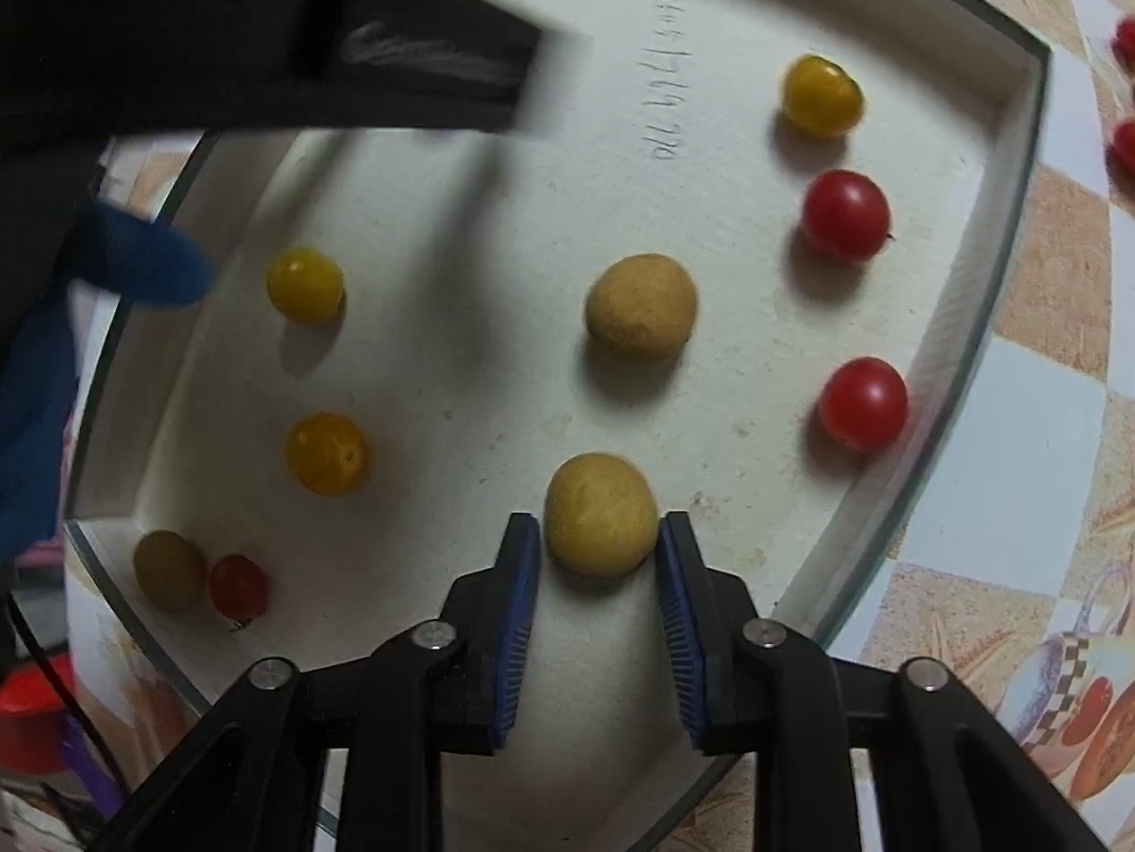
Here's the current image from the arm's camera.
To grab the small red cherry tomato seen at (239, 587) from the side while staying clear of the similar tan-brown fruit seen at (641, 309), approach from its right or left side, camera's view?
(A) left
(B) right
(A) left
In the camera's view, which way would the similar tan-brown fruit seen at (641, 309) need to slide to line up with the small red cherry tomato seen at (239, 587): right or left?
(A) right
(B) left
(B) left
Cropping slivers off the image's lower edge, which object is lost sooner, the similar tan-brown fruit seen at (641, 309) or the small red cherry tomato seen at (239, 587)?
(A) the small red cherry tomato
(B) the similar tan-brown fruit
(A) the small red cherry tomato
